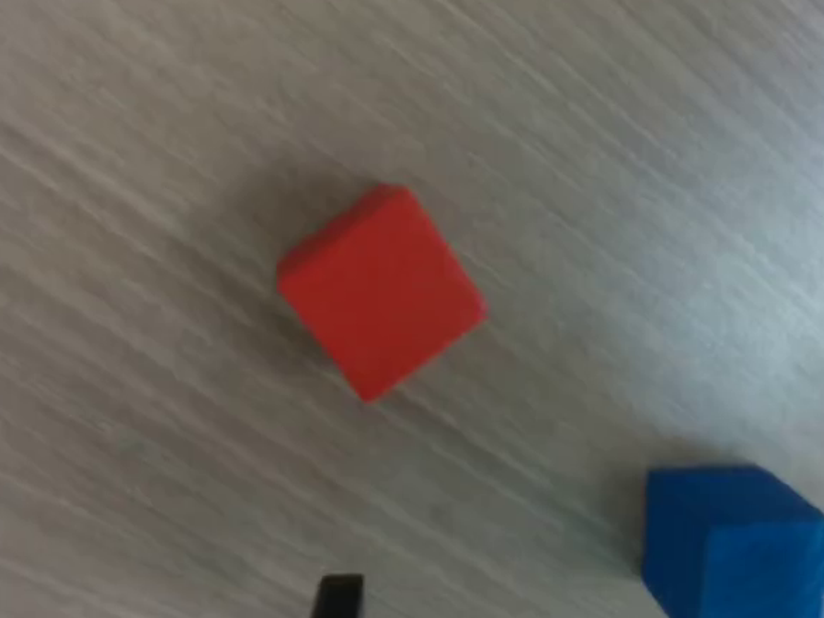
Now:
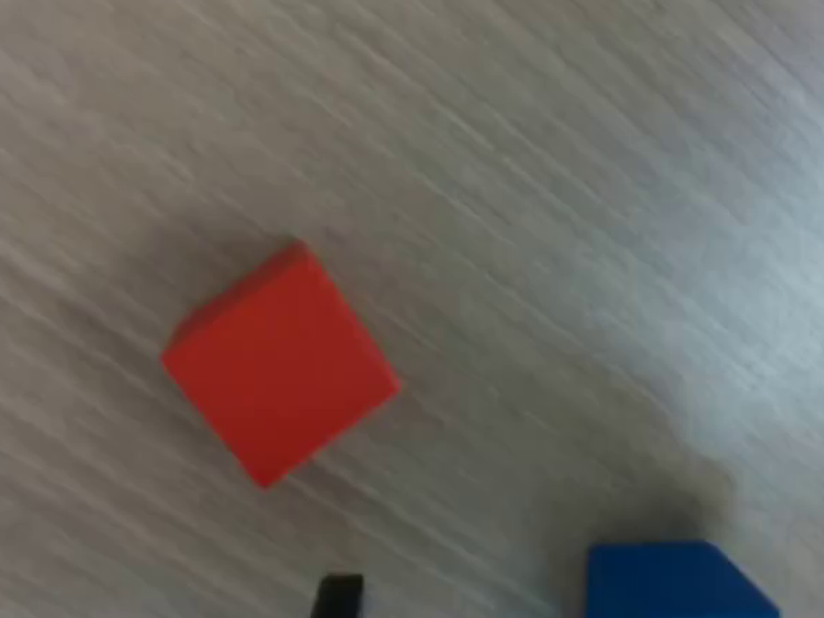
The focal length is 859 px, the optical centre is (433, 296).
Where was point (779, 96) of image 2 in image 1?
[822, 43]
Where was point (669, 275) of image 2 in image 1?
[722, 213]
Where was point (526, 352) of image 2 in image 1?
[590, 285]
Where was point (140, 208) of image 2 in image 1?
[240, 152]
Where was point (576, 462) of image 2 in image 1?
[636, 389]
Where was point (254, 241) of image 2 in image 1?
[342, 183]
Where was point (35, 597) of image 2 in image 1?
[144, 516]
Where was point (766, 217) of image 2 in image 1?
[811, 157]
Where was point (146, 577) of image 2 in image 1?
[244, 497]
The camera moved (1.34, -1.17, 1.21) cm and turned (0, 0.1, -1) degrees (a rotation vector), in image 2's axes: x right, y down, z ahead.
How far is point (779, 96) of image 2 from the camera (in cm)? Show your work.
In image 1: (822, 43)
Lens distortion: small
With the camera's turn undone = (822, 43) rotated by (0, -0.1, 1) degrees = (825, 50)
Shift in x = 825 − 779 = 46 px
Pixels from centre = 825 − 433 = 392 px
Depth = (focal length × move right − pixels from centre × move ahead) / shift = (859 × 1.34 − 392 × 1.21) / 46 = (1151.06 − 474.32) / 46 = 676.74 / 46 = 14.7 cm
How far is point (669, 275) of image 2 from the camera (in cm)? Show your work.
In image 1: (722, 213)
Lens distortion: small
With the camera's turn undone = (722, 213) rotated by (0, -0.1, 1) degrees = (722, 218)
Shift in y = 218 − 275 = -57 px
Pixels from centre = 218 − 296 = -78 px
Depth = (focal length × move down − pixels from centre × move ahead) / shift = (859 × (-1.17) − (-78) × 1.21) / (-57) = (-1005.03 − (-94.38)) / (-57) = -910.65 / (-57) = 16.0 cm
